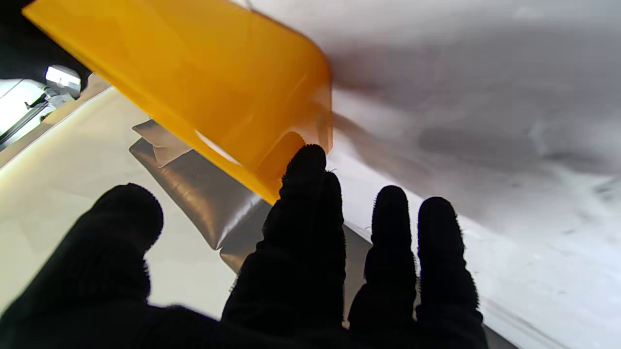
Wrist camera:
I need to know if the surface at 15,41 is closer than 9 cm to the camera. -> No
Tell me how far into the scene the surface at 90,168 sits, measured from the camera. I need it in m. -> 0.650 m
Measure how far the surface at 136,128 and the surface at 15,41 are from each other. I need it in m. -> 0.594 m
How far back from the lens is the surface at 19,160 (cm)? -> 71.4 cm
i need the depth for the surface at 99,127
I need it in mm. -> 726 mm
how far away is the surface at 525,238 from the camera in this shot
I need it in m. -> 0.124 m
